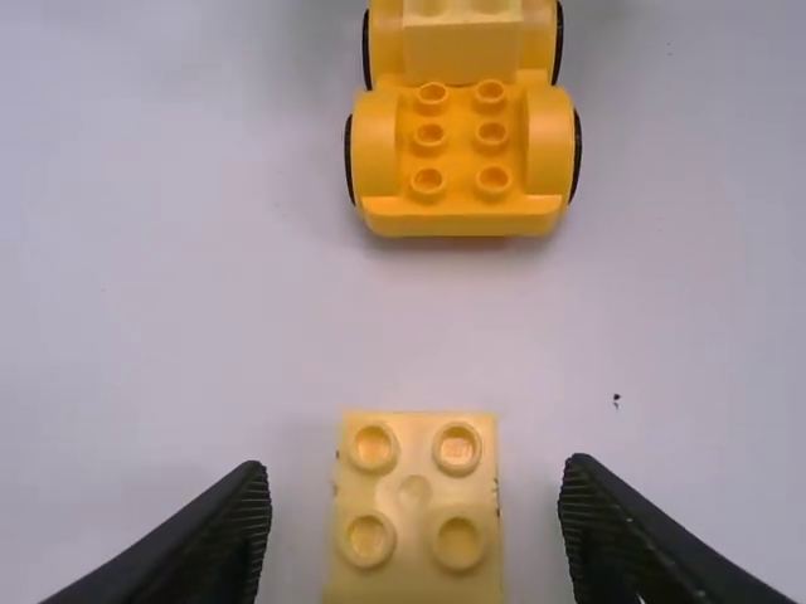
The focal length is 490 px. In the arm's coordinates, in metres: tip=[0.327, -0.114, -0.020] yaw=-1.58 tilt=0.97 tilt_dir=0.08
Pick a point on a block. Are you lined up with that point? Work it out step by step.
Block: pixel (416, 502)
Going straight down, the gripper lands at: (416, 484)
Offset right in the image ≈ 0.000 m
Offset up in the image ≈ -0.003 m
Image right, in the arm's axes = (cos(yaw), sin(yaw)) = (cos(-1.58), sin(-1.58)) = (-0.009, -1.000)
Image up, in the arm's axes = (-sin(yaw), cos(yaw)) = (1.000, -0.009)
Move = offset right * image right + offset up * image up = 0.000 * (-0.009, -1.000) + (-0.003) * (1.000, -0.009) = (-0.003, 0.000) m
New position = tip + move = (0.327, -0.114) + (-0.003, 0.000) = (0.324, -0.114) m
Distance to move = sqrt((-0.003)^2 + 0.000^2) = 0.003 m
Lined up (within 0.02 m)? 0.003 < 0.02, so yes
